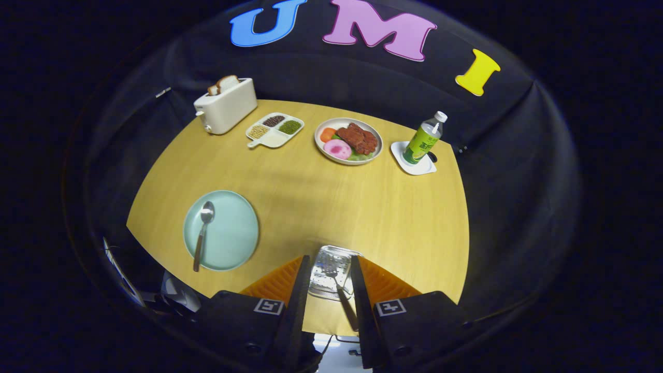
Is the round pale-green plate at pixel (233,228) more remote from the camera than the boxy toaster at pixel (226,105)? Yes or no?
No.
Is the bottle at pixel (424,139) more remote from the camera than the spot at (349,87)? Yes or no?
No.
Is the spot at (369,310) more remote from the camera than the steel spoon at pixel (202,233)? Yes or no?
No.
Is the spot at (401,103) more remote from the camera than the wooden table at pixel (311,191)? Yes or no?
Yes.
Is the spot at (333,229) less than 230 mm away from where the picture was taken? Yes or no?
No.
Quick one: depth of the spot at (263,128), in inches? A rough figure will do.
Approximately 19 in.
